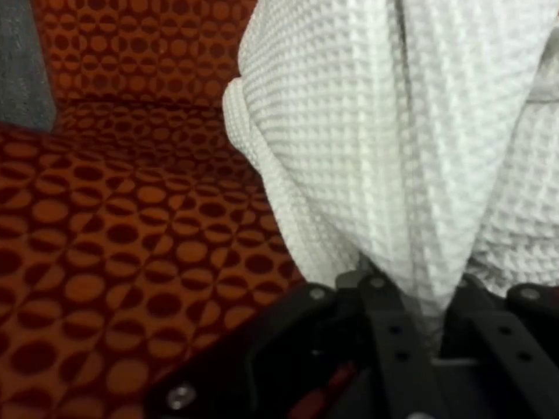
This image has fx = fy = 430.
> Depth estimate for the surface at (377, 68), please. Roughly is fine. Write numbers in words.
Five inches.
> Checking: how far is the surface at (95, 75) from my camera right now? Roughly is fine. Write numbers in words.
Thirteen inches.
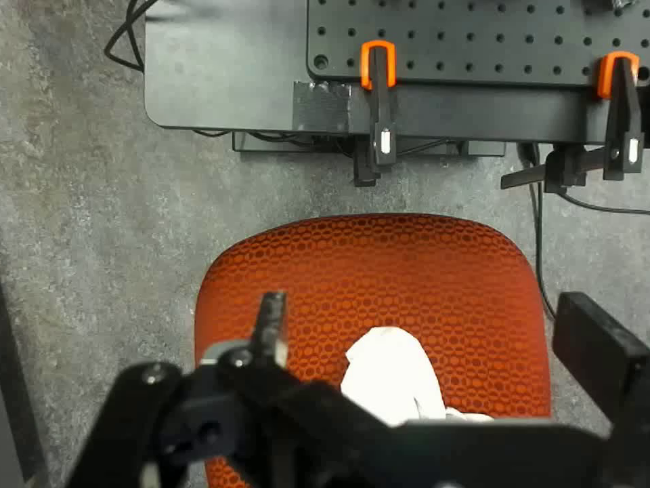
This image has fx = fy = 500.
> Depth estimate for the surface at (575, 23), please. Roughly is fine. Write numbers in words.
Eighteen inches.
> Checking: how far is the surface at (87, 280) from my camera right now? Roughly is fine. Write numbers in words.
Forty-nine inches.
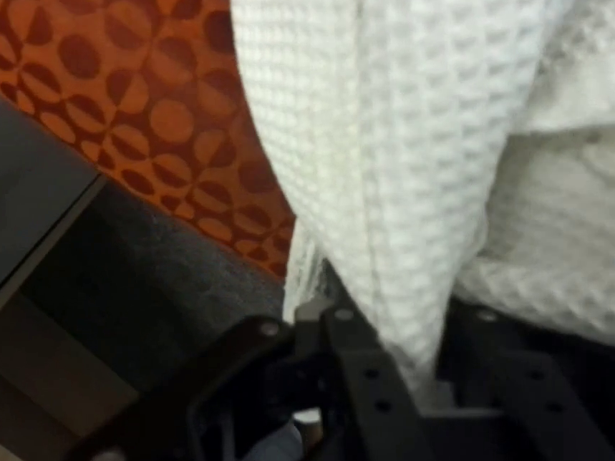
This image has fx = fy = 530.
> Depth estimate for the surface at (146, 217), please. Roughly is fine. Write numbers in words.
Fifty-two inches.
> Checking: how far is the surface at (523, 360) from my camera right now? Roughly is fine. Write numbers in words.
Four inches.
